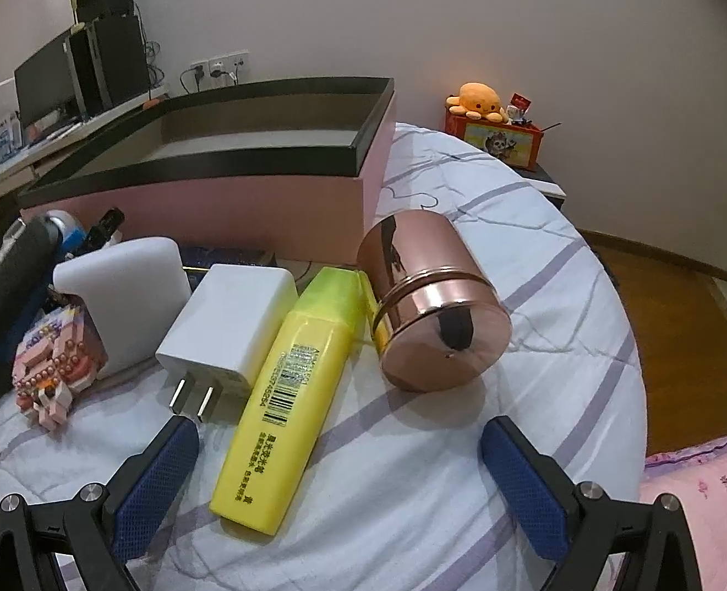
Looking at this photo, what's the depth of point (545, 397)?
10.8 cm
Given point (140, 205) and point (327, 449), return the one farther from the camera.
point (140, 205)
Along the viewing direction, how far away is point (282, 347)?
10.8 cm
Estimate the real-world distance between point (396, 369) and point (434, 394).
1.9 cm
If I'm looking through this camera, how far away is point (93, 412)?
9.9 cm
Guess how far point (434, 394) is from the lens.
11.1 cm
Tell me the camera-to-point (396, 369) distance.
10.4 cm
